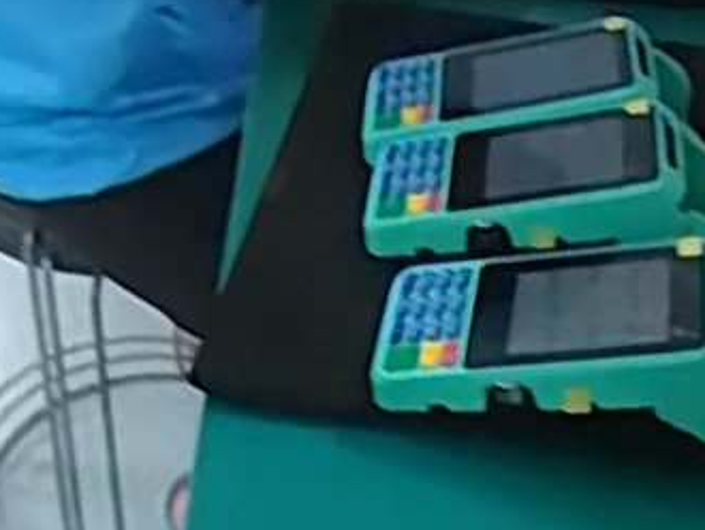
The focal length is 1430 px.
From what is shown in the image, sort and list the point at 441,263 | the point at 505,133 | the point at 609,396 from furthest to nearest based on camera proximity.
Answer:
the point at 505,133, the point at 441,263, the point at 609,396

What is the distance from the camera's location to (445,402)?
1.929ft

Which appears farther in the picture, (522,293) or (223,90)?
(223,90)

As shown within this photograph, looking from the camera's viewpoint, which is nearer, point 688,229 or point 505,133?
point 688,229

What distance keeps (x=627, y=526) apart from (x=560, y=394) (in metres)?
0.062

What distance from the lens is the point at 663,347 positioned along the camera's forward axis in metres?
0.555

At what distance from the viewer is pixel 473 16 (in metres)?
0.820

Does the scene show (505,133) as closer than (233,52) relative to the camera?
Yes

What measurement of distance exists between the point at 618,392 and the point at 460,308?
82 millimetres

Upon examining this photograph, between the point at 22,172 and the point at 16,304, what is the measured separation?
0.477 meters

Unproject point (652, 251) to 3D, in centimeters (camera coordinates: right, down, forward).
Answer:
(12.8, -0.6, 60.2)

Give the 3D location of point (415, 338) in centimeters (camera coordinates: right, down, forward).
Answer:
(2.7, 3.1, 60.3)

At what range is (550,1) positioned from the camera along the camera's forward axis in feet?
2.797

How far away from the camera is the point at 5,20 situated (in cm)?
94.1

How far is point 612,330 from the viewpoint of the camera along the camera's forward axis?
1.903ft

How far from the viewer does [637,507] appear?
591mm

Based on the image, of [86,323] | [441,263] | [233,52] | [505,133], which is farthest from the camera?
[86,323]

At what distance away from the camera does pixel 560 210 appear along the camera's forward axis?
63.7 cm

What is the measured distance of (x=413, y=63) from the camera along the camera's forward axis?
756 millimetres

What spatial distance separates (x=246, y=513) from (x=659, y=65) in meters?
0.336

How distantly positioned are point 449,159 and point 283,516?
0.204 m

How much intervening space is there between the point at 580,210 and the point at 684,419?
0.375 feet

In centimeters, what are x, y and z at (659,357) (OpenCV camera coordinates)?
(12.0, 3.6, 54.8)
